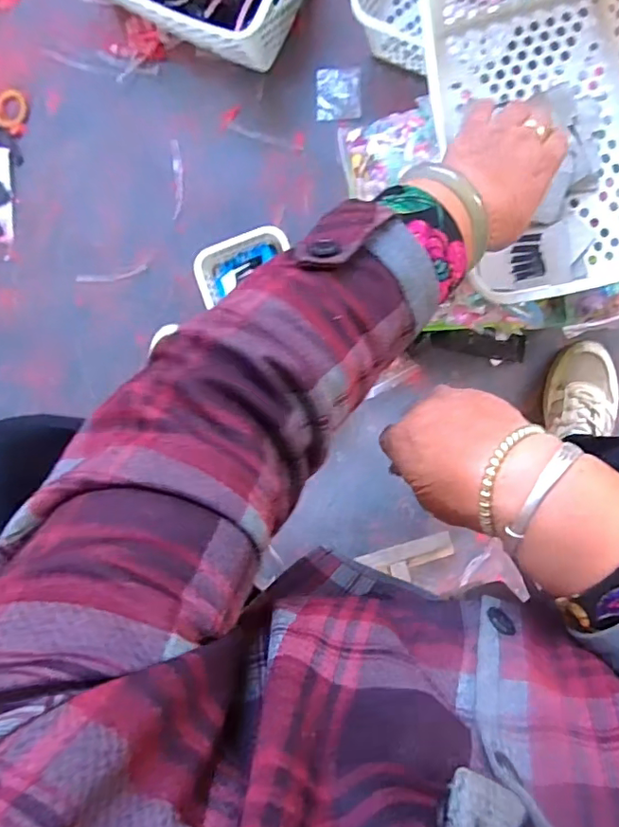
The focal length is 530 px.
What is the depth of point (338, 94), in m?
0.720
